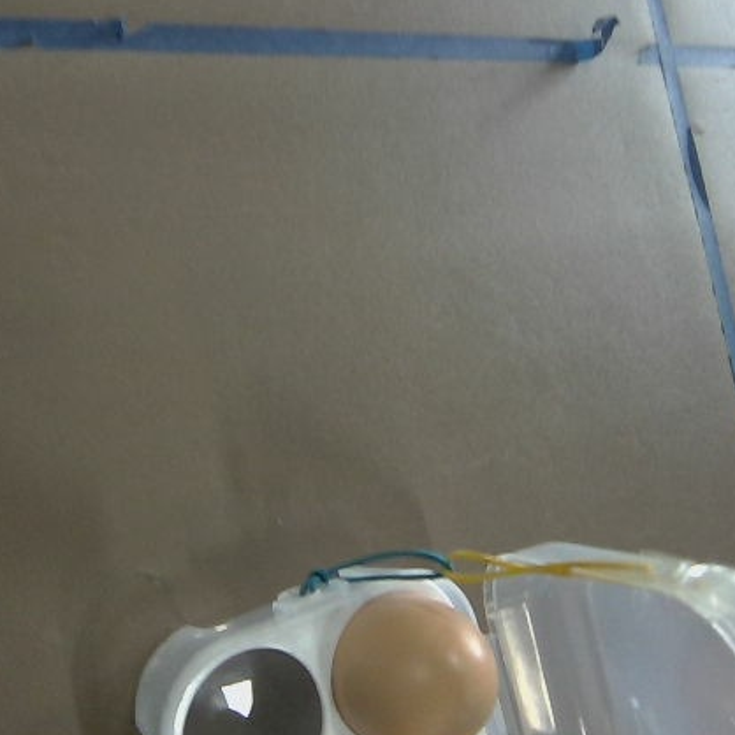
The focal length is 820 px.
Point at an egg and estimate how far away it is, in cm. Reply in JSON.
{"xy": [415, 681], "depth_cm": 22.3}
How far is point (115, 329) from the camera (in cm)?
25.1
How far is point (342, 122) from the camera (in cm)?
30.0
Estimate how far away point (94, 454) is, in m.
0.242
